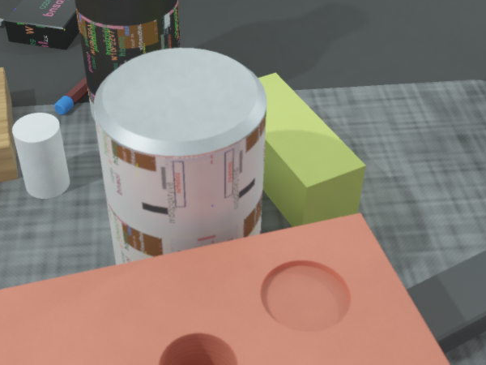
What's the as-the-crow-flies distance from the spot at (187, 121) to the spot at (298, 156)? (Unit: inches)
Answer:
4.3
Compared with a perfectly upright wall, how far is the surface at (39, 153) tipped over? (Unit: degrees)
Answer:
0
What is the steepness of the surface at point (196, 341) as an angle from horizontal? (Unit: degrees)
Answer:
90
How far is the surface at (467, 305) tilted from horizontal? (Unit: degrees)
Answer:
0
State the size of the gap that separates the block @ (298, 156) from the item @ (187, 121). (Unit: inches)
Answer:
1.0
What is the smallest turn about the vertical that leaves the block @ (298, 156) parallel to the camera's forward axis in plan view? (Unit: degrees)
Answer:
29
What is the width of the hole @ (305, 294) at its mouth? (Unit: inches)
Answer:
1.4
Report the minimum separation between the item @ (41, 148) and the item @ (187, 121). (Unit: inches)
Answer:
2.1
